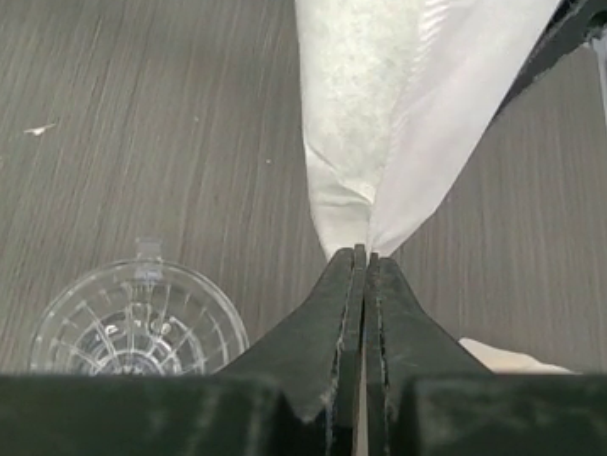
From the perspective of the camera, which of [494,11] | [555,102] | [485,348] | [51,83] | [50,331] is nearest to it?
[494,11]

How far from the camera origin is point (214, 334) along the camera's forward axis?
373 millimetres

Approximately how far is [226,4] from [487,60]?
21.57 inches

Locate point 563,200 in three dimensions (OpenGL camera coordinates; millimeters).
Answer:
(289, 30, -711)

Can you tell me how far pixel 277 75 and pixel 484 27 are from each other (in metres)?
0.511

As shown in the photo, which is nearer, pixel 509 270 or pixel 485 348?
pixel 485 348

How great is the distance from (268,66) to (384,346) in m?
0.577

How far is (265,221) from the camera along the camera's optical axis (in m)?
0.581

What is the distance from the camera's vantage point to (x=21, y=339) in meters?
0.488

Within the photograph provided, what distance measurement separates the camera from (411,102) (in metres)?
0.147

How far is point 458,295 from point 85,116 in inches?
14.38

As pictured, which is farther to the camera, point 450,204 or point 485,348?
point 450,204

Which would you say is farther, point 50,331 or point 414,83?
point 50,331

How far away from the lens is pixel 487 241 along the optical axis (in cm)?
65.5

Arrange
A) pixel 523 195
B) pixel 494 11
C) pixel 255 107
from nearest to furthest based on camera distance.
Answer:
pixel 494 11 → pixel 255 107 → pixel 523 195

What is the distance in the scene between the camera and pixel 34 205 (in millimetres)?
523

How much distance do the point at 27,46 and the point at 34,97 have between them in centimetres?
4.8

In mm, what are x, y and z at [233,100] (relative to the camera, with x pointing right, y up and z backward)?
(-63, 117, -614)

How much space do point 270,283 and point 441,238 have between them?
18.1cm

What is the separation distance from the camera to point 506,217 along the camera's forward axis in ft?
2.214

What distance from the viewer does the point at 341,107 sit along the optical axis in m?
0.151

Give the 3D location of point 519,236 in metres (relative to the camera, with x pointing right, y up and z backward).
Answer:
(0.225, -0.009, -0.672)

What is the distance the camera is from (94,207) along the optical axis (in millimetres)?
537
